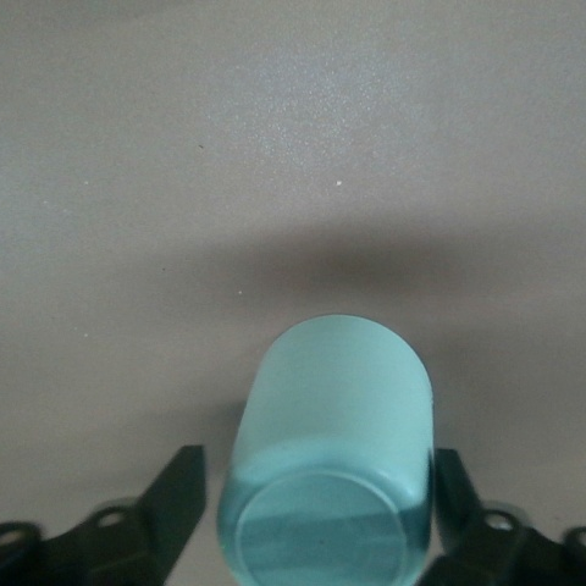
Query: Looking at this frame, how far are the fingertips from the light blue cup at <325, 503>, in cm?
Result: 5.0 centimeters in a straight line.
